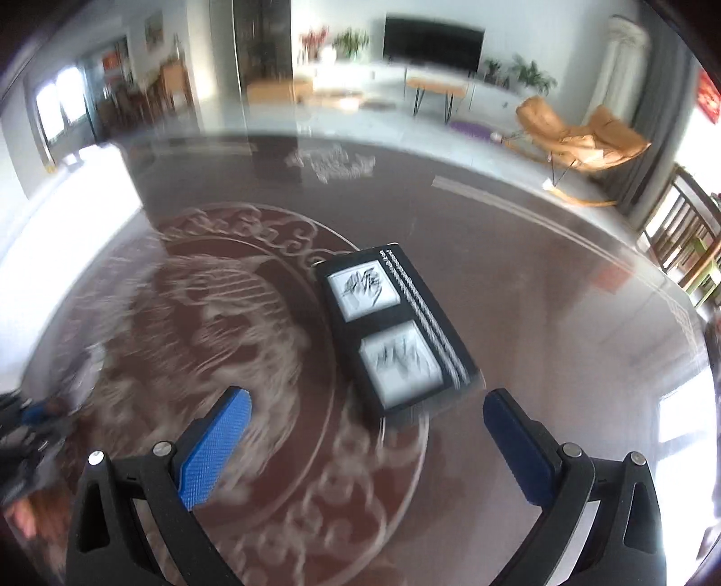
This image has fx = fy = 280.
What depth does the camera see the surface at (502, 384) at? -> 0.162 m
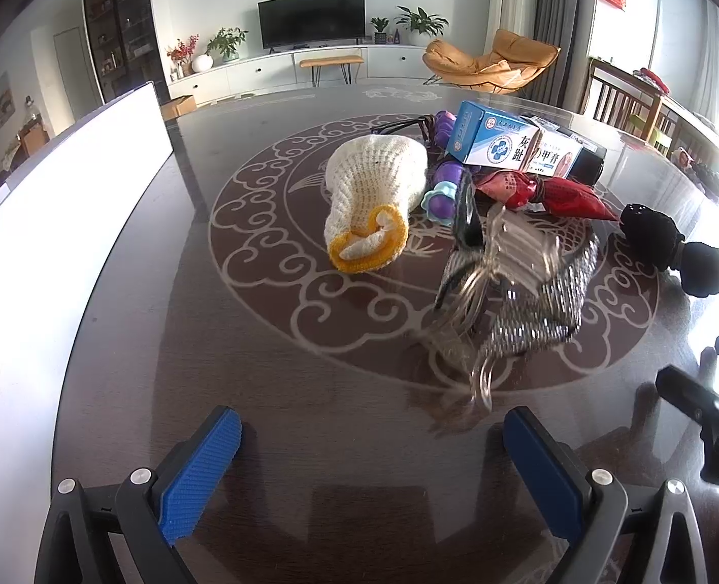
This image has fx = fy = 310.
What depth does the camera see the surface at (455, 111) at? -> 0.339 m
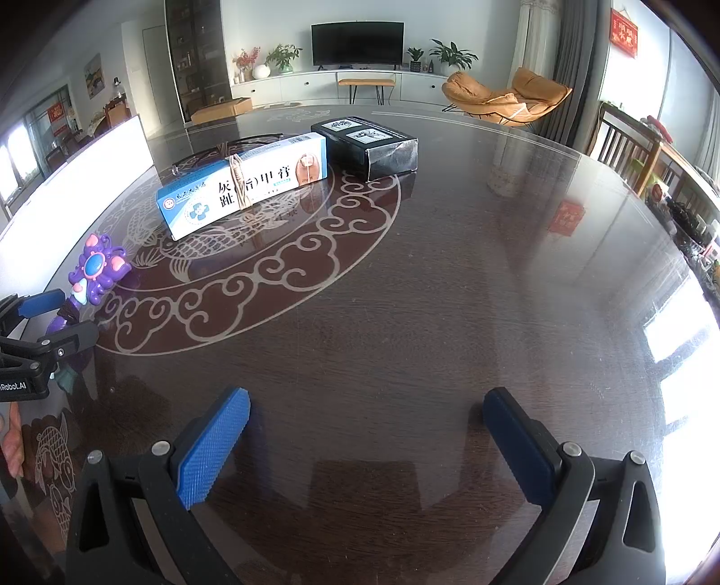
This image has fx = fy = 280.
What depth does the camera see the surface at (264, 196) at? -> 0.208 m
